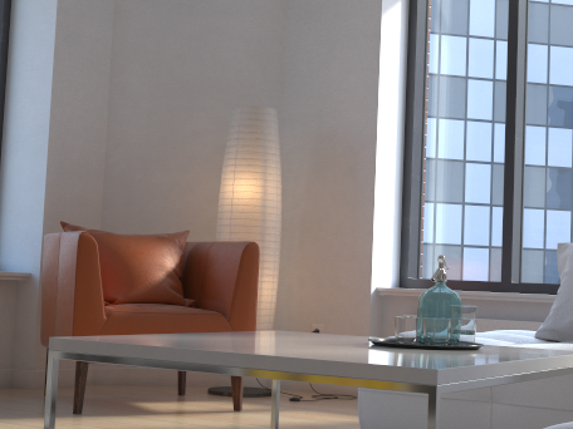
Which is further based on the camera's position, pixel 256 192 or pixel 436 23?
pixel 436 23

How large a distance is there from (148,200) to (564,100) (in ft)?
7.84

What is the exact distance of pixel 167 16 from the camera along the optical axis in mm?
6407

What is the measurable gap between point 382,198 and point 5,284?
6.84 feet

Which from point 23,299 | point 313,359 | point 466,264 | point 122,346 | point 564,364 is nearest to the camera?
point 313,359

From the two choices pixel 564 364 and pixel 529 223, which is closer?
pixel 564 364

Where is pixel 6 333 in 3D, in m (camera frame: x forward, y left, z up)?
(5.88, 1.46, -0.62)

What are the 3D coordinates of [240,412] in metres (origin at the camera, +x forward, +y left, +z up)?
(5.20, 0.21, -0.92)

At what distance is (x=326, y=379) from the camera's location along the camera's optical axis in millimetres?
2449

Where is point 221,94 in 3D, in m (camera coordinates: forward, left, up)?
(6.46, 0.37, 0.70)

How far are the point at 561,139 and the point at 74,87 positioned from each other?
8.78 ft

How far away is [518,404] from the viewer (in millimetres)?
3719

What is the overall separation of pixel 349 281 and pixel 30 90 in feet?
6.63

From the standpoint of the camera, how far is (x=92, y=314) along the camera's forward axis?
4.89 meters

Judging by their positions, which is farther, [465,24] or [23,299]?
[465,24]

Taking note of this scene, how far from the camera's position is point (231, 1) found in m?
6.49

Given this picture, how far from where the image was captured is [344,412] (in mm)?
5367

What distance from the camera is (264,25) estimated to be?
6530 mm

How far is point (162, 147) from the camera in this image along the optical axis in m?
6.36

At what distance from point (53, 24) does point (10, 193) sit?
0.94 m

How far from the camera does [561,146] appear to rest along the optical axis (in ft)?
20.0

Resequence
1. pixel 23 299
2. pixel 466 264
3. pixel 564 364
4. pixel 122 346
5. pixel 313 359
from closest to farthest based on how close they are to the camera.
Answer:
pixel 313 359 → pixel 122 346 → pixel 564 364 → pixel 23 299 → pixel 466 264

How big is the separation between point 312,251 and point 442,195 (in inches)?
32.8
